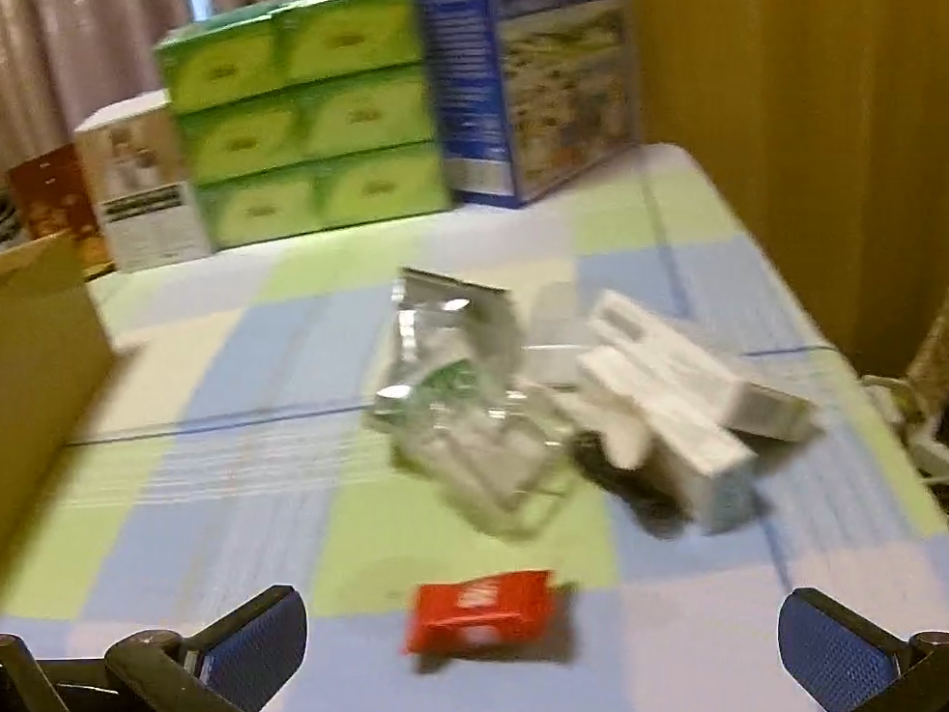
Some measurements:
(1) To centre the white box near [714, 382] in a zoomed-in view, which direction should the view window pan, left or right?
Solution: right
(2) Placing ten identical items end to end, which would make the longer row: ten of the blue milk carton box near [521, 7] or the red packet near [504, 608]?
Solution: the blue milk carton box
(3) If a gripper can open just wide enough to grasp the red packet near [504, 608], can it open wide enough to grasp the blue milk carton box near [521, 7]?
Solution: no
